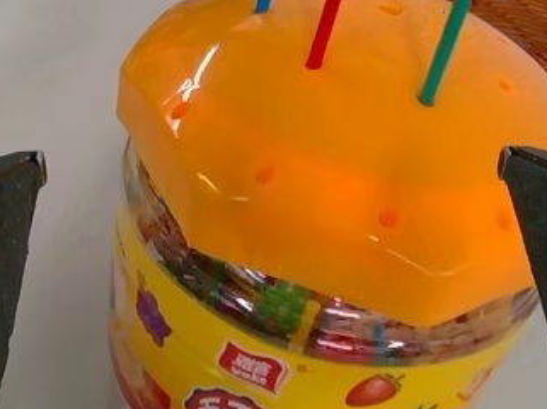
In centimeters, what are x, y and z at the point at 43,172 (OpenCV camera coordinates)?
(-3.6, -0.5, 10.2)

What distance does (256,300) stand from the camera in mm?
167

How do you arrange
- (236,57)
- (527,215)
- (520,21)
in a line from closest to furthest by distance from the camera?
1. (527,215)
2. (236,57)
3. (520,21)

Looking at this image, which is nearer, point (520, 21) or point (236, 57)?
point (236, 57)

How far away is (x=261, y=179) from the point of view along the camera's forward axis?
15.3 centimetres

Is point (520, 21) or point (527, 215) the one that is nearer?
point (527, 215)

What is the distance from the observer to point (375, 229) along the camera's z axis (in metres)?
0.15

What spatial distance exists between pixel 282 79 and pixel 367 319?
0.06 metres

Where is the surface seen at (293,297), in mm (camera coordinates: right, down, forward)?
(4, 21, 163)

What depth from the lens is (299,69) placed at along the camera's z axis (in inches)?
6.81

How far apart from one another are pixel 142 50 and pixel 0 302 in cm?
11.7

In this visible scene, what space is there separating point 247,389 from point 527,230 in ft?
0.34

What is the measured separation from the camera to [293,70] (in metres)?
0.17

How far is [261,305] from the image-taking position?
16.7 cm

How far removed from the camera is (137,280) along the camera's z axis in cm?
19.2

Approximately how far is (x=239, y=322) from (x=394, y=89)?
0.229ft

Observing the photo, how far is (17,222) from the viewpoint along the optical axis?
0.09 m
